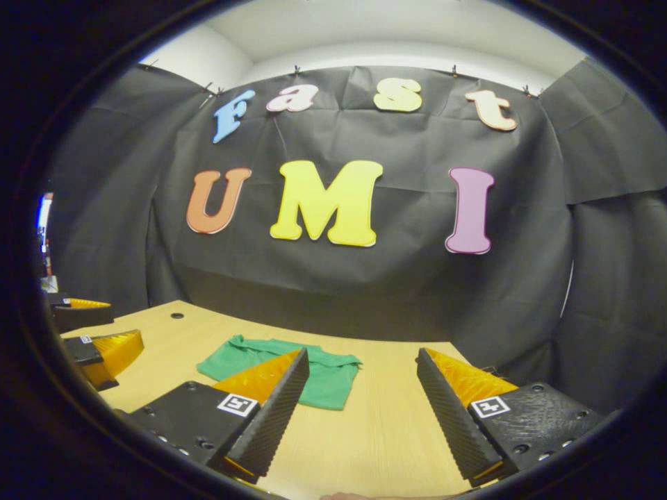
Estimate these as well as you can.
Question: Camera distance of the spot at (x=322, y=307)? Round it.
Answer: Approx. 68 centimeters.

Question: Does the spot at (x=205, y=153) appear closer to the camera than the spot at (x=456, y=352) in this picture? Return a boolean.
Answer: False

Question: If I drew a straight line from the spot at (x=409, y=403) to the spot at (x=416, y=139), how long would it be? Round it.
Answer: Approx. 89 centimeters.

